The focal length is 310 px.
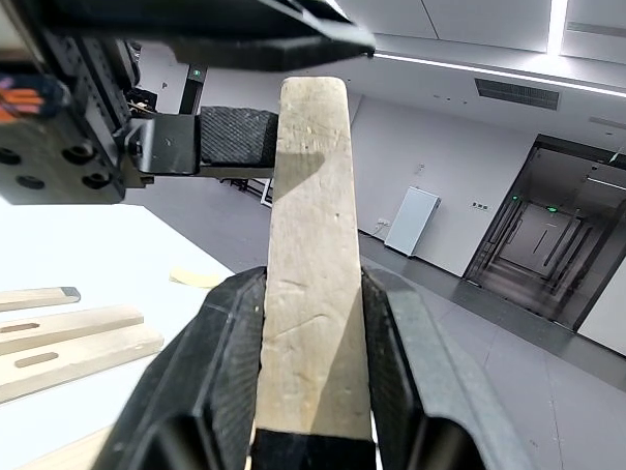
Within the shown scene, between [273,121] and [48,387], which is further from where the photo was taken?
[48,387]

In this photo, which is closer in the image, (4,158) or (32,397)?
(4,158)

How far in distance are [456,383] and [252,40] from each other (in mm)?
92

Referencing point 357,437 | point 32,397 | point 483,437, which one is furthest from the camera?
point 32,397

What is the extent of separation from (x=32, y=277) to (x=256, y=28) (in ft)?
1.51

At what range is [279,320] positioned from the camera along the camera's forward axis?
8.7 cm

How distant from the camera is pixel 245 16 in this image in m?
0.08

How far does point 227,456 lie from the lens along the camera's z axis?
0.06 m

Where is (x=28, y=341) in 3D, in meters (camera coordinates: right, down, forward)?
(-0.249, 0.093, 0.271)

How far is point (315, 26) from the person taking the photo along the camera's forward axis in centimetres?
8.9

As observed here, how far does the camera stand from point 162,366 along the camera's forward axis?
0.06 metres

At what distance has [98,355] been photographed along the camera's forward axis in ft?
0.96

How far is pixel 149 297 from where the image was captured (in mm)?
438

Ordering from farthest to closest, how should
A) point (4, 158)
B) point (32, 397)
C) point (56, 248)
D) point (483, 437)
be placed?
1. point (56, 248)
2. point (32, 397)
3. point (4, 158)
4. point (483, 437)

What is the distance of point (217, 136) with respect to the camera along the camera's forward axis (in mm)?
133

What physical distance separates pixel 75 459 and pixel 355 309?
25.2 centimetres

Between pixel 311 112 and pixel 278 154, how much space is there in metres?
0.02

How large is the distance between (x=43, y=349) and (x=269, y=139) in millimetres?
298

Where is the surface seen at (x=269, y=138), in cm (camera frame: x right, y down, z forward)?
(-1.8, -3.9, 13.1)

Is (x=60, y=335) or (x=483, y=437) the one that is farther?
(x=60, y=335)

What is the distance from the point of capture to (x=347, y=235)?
0.10 meters

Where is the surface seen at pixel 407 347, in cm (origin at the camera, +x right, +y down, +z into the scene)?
(1.9, 2.2, 6.1)

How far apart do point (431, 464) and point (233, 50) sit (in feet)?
0.34
